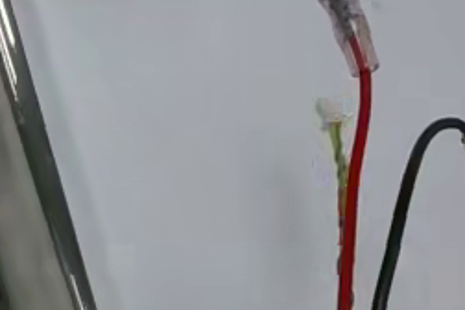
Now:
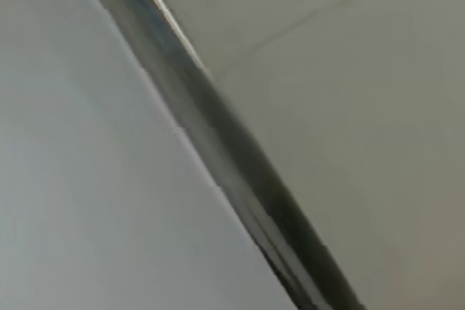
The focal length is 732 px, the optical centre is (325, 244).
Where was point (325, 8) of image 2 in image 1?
out of view
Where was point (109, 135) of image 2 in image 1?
out of view
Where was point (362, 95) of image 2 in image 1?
out of view
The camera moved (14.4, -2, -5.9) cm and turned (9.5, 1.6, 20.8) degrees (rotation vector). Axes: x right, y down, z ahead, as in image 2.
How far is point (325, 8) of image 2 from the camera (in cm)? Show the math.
Match in image 1: out of view, so can't triangulate
Depth ≈ 31.1 cm
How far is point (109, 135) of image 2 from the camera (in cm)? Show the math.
Match in image 1: out of view, so can't triangulate
Depth ≈ 30.3 cm
